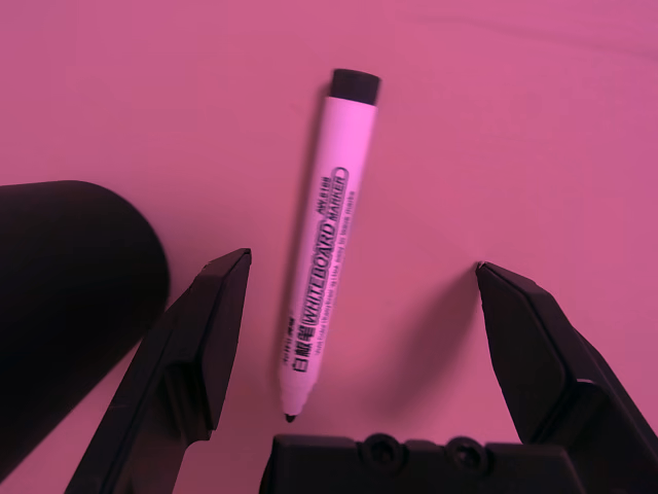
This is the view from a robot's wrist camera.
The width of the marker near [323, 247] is 1.5 centimetres.
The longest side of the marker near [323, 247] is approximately 11.6 centimetres.
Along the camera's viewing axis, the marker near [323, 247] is 12.2 centimetres out.
